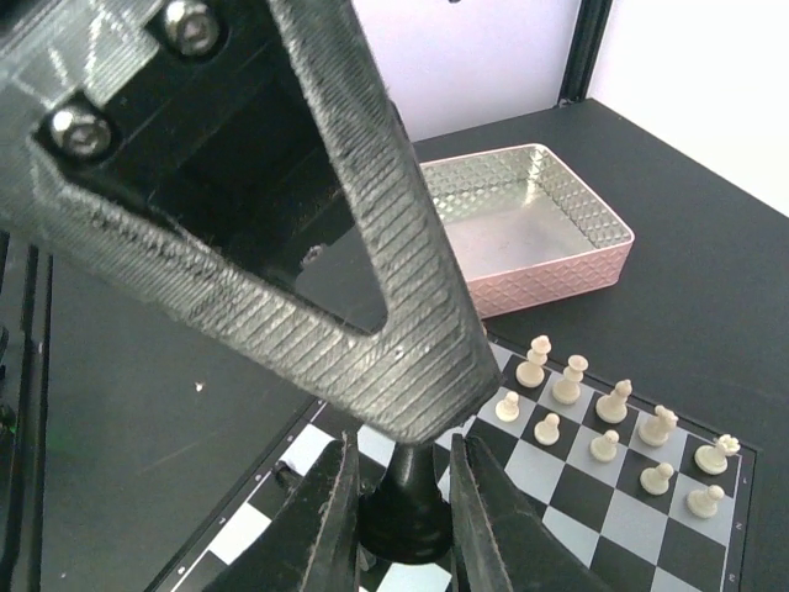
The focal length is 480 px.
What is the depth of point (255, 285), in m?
0.07
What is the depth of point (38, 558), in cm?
29.0
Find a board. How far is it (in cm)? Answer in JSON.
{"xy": [639, 539], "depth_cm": 27.6}
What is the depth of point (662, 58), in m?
0.60
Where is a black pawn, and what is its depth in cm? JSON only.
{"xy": [403, 517], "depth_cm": 7.9}
